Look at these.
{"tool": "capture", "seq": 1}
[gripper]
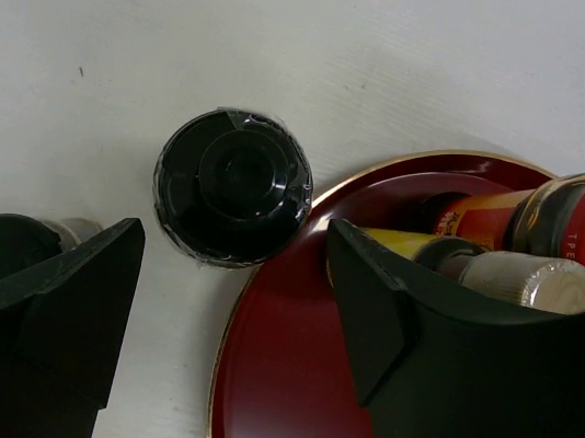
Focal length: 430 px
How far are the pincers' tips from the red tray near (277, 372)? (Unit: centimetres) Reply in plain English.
Straight-line range from the fingertips to the red tray near (277, 372): 14.1 centimeters.

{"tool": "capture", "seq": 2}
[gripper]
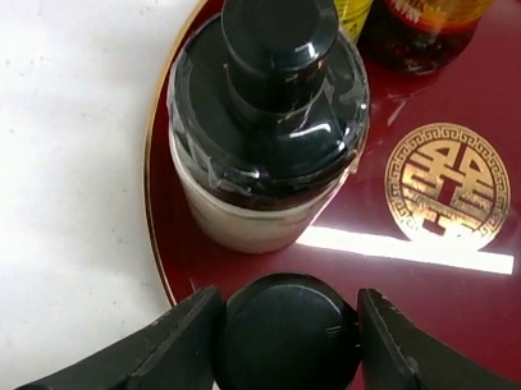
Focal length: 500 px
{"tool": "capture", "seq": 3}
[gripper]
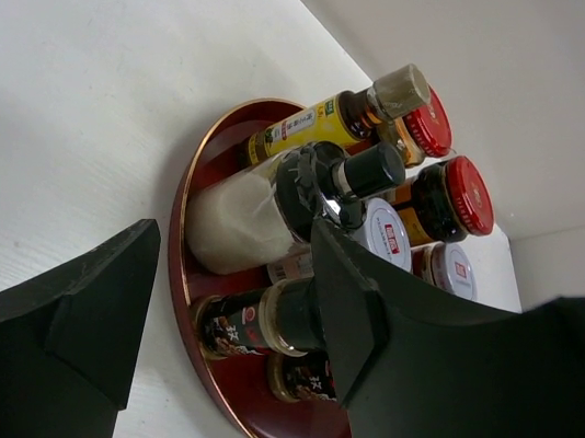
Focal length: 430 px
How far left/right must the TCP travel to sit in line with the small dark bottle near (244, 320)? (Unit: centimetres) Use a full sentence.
The left/right gap between the gripper fingers and the small dark bottle near (244, 320) measures 0.3 centimeters right.

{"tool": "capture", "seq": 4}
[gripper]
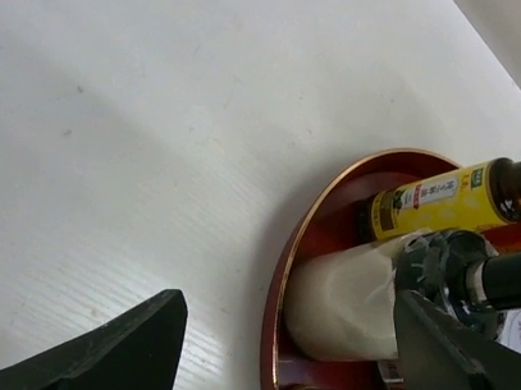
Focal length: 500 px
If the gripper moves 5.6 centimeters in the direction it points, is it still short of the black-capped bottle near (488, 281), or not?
no

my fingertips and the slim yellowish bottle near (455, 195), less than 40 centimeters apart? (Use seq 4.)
yes

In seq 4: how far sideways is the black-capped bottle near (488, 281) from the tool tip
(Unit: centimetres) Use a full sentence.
To be in line with the black-capped bottle near (488, 281), the fingertips should slide 8.2 centimeters right.

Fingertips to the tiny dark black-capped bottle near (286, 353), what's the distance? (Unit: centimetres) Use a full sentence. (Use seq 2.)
The tiny dark black-capped bottle near (286, 353) sits 2.2 centimeters from the gripper's fingertips.

